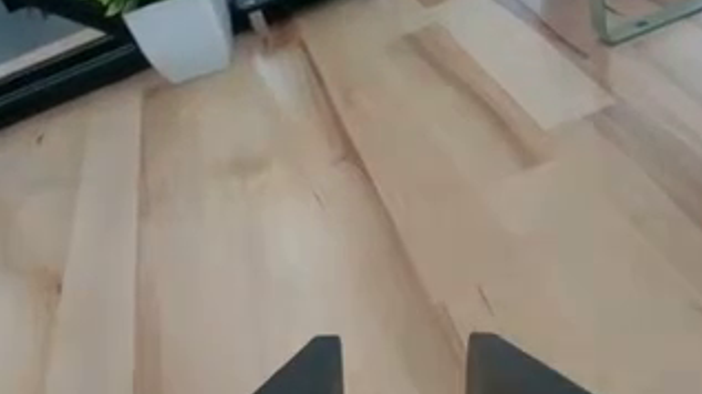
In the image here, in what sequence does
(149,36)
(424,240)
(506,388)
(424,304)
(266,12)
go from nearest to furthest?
(506,388) → (424,304) → (424,240) → (149,36) → (266,12)

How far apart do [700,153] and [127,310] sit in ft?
0.94

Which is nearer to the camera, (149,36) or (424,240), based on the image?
(424,240)

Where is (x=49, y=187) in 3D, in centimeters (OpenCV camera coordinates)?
(-21.3, -0.7, 50.7)

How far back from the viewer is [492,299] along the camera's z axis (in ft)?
0.97

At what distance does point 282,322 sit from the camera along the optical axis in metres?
0.33

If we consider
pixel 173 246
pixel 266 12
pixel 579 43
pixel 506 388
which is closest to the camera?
pixel 506 388

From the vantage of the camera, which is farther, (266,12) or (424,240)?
(266,12)

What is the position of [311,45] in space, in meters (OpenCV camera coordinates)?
(-0.031, -0.116, 0.566)

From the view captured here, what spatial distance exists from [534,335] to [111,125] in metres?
0.40

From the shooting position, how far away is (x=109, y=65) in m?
0.62

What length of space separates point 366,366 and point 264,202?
14.6cm

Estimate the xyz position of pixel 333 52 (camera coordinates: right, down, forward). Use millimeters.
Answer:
(-13, -107, 541)

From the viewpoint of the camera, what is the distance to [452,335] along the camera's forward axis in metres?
0.29

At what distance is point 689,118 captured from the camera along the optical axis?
1.155 ft

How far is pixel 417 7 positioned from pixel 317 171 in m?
0.20

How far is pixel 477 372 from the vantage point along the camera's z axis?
0.315ft

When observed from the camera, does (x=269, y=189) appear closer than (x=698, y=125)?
No

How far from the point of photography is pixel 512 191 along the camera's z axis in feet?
1.15

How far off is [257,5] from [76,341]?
342 millimetres

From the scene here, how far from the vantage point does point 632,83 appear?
0.39 meters

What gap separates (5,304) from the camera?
0.40 metres

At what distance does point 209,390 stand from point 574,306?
155 millimetres
